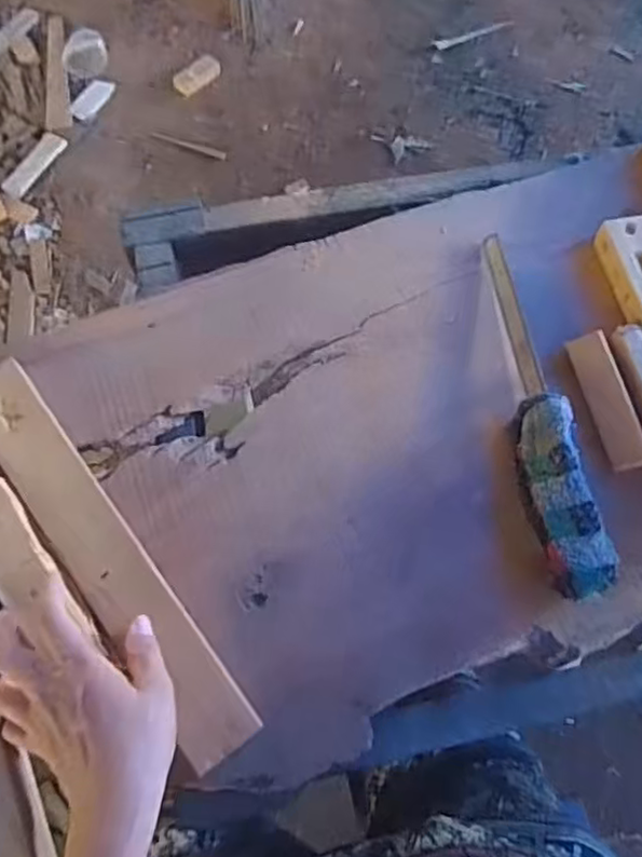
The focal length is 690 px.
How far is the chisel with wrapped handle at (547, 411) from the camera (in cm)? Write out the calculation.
Endpoints: (482, 244), (590, 597)
Actual size ≈ 30.2 cm
Size in the image = √((590 − 482)² + (597 − 244)²) = 369 px
Depth = focal length × actual size ÷ size in the image = 690 × 30.2 ÷ 369 = 56.5 cm
